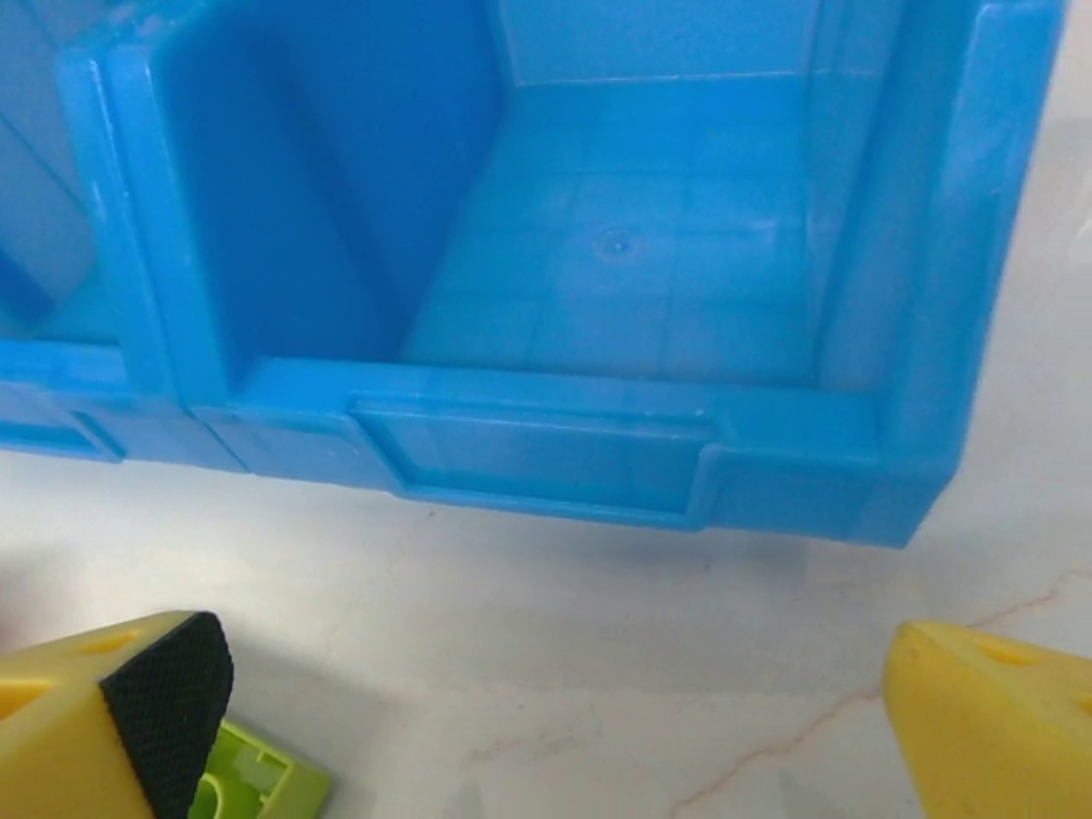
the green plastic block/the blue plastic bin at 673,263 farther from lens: The blue plastic bin.
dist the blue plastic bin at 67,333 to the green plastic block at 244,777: 0.188 meters.
